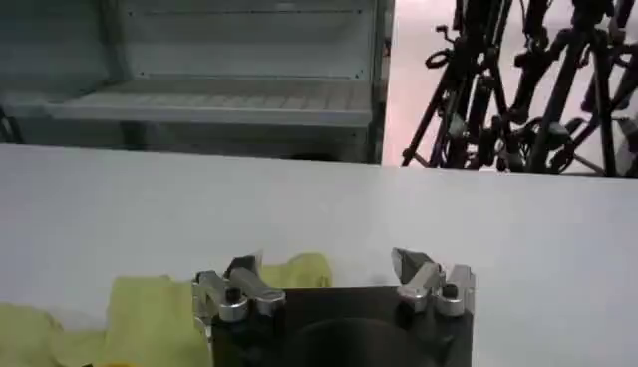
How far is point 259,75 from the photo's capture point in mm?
1151

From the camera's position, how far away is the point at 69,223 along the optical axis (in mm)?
297

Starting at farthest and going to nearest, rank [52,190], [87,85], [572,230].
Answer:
[87,85], [52,190], [572,230]

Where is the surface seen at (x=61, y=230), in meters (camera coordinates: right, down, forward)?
(-0.231, 0.036, 0.288)

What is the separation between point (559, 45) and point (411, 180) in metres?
0.77

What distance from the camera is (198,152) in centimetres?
127.0

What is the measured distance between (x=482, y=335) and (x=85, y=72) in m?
1.30

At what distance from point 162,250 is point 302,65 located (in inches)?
38.52

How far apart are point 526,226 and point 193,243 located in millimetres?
284

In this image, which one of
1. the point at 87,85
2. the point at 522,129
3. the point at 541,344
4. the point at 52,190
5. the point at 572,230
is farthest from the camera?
the point at 87,85

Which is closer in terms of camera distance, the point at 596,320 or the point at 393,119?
the point at 596,320

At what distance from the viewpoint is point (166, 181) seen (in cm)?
36.8

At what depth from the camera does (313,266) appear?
0.24 m

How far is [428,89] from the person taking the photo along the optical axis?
1108 mm

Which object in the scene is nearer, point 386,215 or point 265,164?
point 386,215

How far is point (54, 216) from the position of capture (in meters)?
0.31

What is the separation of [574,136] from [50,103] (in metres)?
1.63

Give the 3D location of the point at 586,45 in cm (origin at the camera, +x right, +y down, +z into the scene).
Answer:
(66.5, -36.3, 82.3)

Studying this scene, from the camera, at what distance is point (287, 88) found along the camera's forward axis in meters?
1.02

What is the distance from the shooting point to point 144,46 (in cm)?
115.8

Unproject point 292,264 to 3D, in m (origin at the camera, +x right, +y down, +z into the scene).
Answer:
(-0.022, 0.054, 0.239)

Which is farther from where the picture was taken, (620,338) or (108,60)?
(108,60)

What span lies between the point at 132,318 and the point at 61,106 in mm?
992
